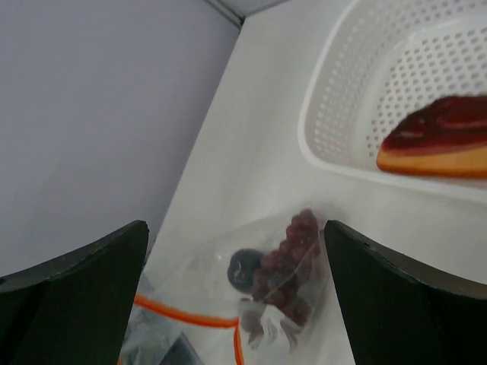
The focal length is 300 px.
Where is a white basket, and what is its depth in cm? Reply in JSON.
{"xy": [394, 55], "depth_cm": 38.1}
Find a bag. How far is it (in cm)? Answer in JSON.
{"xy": [249, 287], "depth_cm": 40.7}
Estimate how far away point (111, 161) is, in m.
0.727
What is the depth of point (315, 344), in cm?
34.5
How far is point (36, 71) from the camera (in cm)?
60.8
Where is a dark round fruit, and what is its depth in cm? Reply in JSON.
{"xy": [246, 260], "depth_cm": 42.4}
